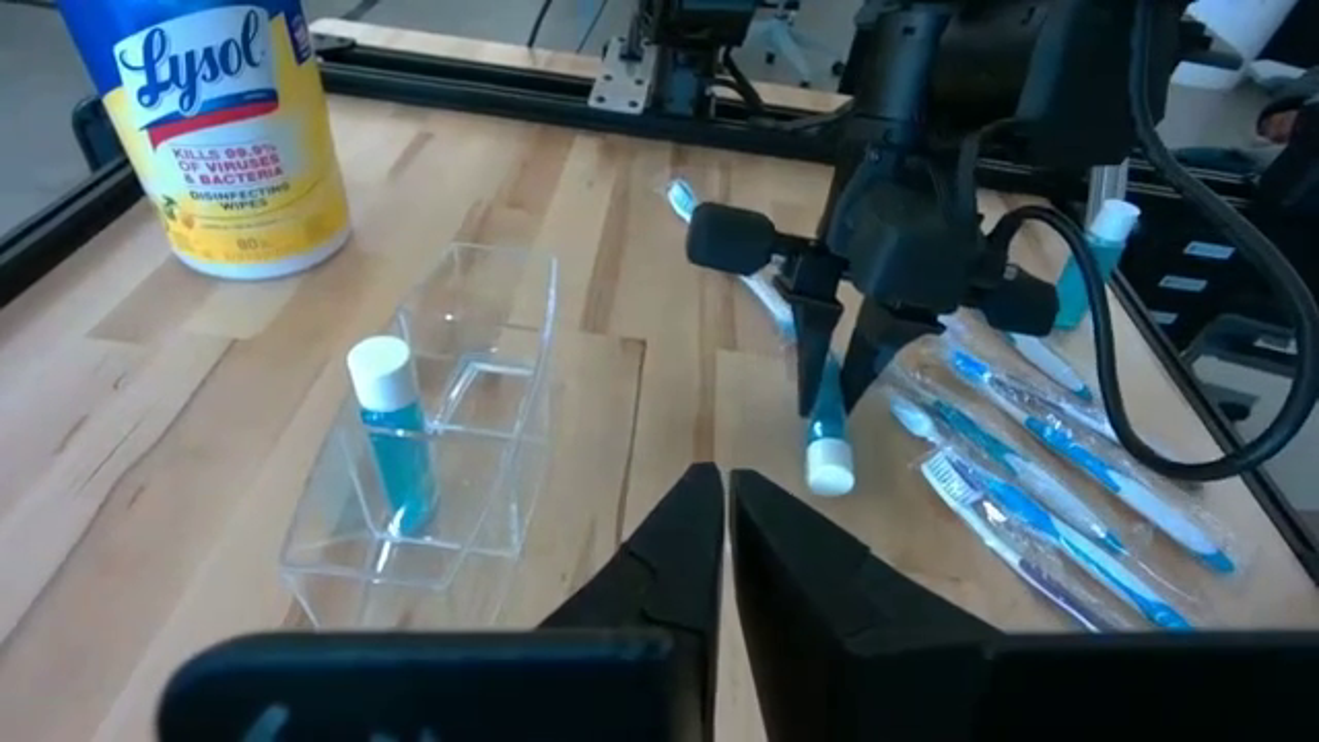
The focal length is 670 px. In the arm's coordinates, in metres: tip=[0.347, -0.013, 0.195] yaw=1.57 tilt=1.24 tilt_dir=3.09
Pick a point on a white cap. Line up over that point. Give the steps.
White cap: at (382, 374)
Spot straight below the gripper: below the image
Error right in the image ≈ -0.106 m
Error up in the image ≈ 0.121 m
Image right, in the arm's axes = (cos(yaw), sin(yaw)) = (cos(1.57), sin(1.57)) = (0.001, 1.000)
Image up, in the arm's axes = (-sin(yaw), cos(yaw)) = (-1.000, 0.001)
Move = error right · image right + error up · image up = -0.106 · (0.001, 1.000) + 0.121 · (-1.000, 0.001) = (-0.121, -0.106) m
Goal = tip + move = (0.347, -0.013) + (-0.121, -0.106) = (0.226, -0.119) m
Distance to move = √((-0.121)² + (-0.106)²) = 0.161 m
Lined up already (within 0.02 m)? 0.161 ≥ 0.02, so no
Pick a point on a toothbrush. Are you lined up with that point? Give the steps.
Toothbrush: at (1120, 483)
Spot straight below the gripper: below the image
Error right in the image ≈ 0.274 m
Error up in the image ≈ 0.183 m
Image right, in the arm's axes = (cos(yaw), sin(yaw)) = (cos(1.57), sin(1.57)) = (0.001, 1.000)
Image up, in the arm's axes = (-sin(yaw), cos(yaw)) = (-1.000, 0.001)
Move = error right · image right + error up · image up = 0.274 · (0.001, 1.000) + 0.183 · (-1.000, 0.001) = (-0.183, 0.274) m
Goal = tip + move = (0.347, -0.013) + (-0.183, 0.274) = (0.164, 0.261) m
Distance to move = √((-0.183)² + 0.274²) = 0.329 m
Lined up (within 0.02 m)? 0.329 ≥ 0.02, so no
